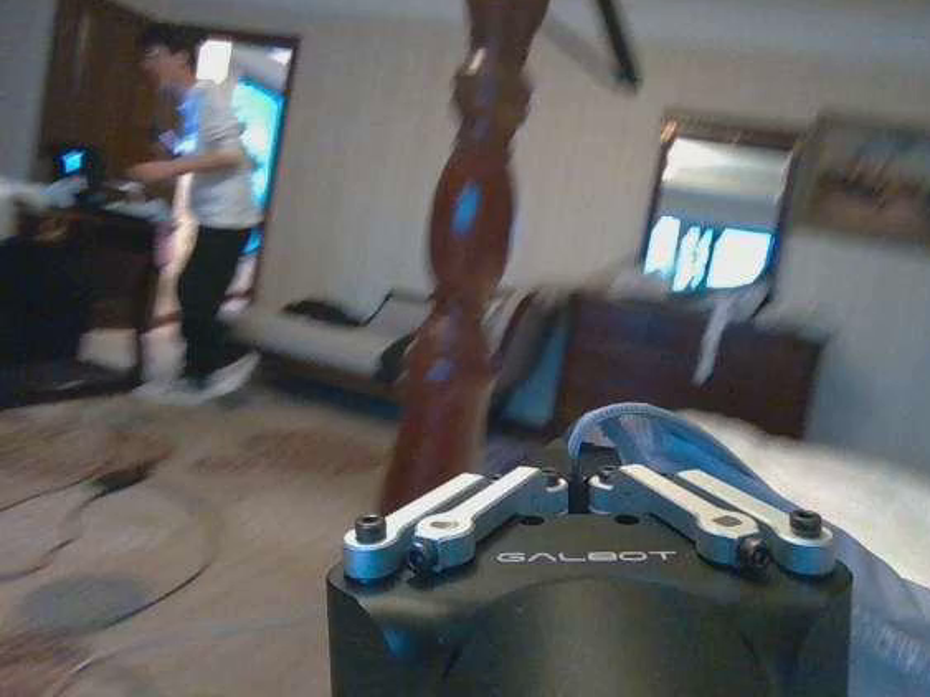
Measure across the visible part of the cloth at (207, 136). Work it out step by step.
Physical span ≈ 63.2 cm
Edge pixels: (196, 85), (228, 229)
Span in the image = sqrt((228 - 196)^2 + (229 - 85)^2) = 148 px
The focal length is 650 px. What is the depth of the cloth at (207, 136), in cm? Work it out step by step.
Depth = focal length * physical span / span in the image = 650 * 63.2 / 148 = 277.6 cm
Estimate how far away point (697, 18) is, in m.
3.488
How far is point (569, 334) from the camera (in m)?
3.184
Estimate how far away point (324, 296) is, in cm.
406.8
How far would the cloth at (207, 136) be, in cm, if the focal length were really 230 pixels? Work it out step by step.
Depth = focal length * physical span / span in the image = 230 * 63.2 / 148 = 98.2 cm
